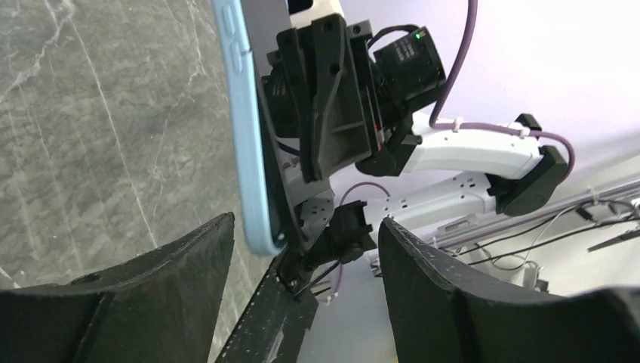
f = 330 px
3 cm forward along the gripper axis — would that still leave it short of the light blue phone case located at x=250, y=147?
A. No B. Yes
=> A. No
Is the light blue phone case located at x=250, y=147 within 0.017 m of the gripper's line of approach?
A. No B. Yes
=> A. No
